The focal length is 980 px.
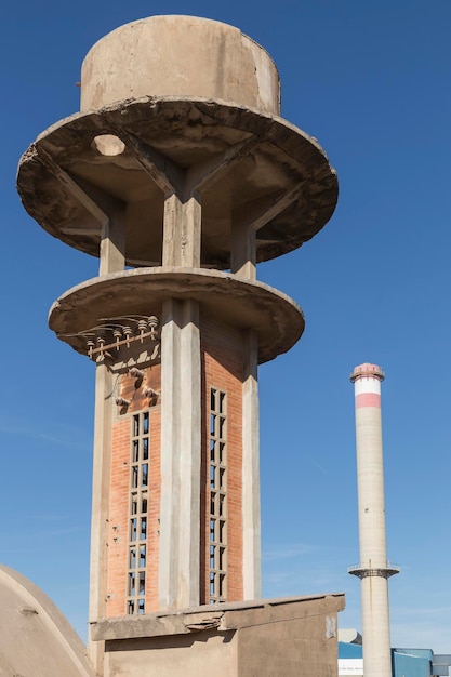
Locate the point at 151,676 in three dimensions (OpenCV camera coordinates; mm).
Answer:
(-1059, 4867, 14086)

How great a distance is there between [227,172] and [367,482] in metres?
34.3

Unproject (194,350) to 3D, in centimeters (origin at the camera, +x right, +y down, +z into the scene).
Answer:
(-55, 22, 1719)

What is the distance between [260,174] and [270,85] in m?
1.65

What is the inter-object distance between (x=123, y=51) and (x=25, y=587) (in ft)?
30.9

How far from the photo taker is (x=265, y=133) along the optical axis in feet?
55.5

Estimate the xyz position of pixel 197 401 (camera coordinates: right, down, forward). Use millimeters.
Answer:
(-487, 1096, 16953)

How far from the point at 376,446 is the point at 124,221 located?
3316cm

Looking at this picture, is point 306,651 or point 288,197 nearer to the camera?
point 306,651

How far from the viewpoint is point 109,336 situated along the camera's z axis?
61.0ft

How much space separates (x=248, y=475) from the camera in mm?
18000

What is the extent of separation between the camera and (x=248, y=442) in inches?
719

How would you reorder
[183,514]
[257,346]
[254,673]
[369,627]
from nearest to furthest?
[254,673], [183,514], [257,346], [369,627]

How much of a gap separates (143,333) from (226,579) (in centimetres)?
460

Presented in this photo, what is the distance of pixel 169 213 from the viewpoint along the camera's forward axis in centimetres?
1780

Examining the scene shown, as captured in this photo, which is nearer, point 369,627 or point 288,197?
point 288,197

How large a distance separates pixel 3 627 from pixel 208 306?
6671 mm

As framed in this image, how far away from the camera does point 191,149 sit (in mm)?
17453

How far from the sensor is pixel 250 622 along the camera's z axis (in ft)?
44.4

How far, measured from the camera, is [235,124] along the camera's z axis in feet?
54.4

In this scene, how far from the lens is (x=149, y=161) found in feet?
56.6

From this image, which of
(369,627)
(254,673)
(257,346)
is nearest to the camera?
(254,673)

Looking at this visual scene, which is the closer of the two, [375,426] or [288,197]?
[288,197]
